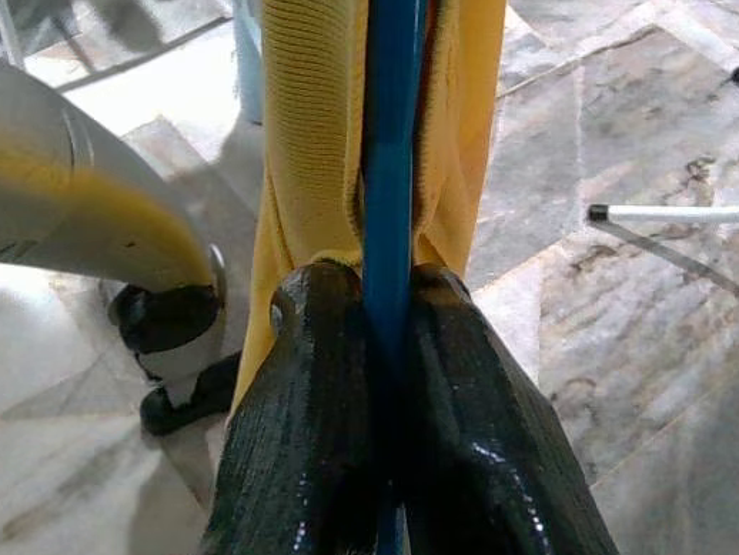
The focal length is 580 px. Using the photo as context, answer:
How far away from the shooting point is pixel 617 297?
868 mm

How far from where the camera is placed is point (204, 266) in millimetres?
432

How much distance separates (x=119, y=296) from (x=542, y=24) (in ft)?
3.34

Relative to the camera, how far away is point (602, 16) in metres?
1.15

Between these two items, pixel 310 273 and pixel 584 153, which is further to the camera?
pixel 584 153

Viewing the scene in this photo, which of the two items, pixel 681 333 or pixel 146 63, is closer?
pixel 681 333

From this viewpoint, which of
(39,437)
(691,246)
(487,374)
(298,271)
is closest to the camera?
(487,374)

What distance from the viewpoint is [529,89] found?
1.05 m

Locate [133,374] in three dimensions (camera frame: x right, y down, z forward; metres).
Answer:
(-0.315, 0.129, 0.768)

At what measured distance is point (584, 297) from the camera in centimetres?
86.6

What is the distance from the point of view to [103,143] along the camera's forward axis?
0.31 metres

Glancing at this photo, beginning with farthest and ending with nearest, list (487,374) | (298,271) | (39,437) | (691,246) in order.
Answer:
1. (691,246)
2. (39,437)
3. (298,271)
4. (487,374)

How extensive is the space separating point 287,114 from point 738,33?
4.479ft

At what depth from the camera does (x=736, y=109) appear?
1043 mm

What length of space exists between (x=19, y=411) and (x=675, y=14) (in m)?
1.34

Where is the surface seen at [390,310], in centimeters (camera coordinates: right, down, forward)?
(0.3, 0.4, 7.9)

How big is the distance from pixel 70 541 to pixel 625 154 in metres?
0.99

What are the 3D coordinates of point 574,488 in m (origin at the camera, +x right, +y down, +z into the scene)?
(0.021, 0.022, 0.059)

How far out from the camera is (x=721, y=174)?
0.97m

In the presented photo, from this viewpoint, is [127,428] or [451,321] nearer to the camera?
[451,321]

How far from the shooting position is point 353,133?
76 millimetres

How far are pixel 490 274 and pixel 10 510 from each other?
2.294 feet

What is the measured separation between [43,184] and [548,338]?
2.314 ft
